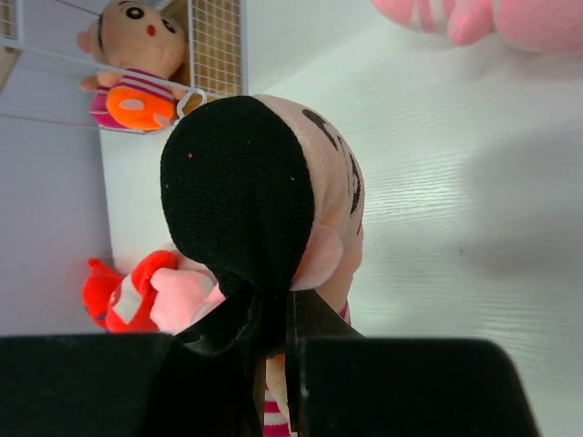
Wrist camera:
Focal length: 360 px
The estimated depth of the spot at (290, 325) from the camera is 8.2 centimeters.
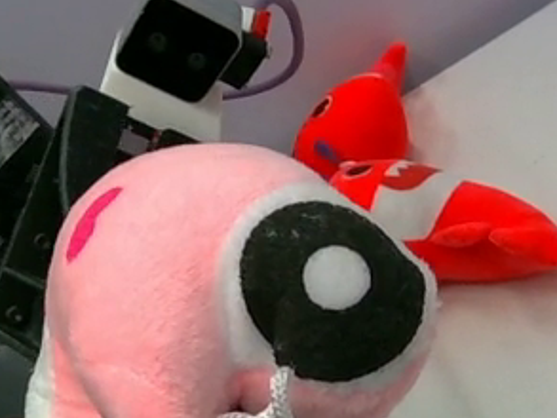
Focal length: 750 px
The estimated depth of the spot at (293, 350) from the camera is 11.9 centimeters.
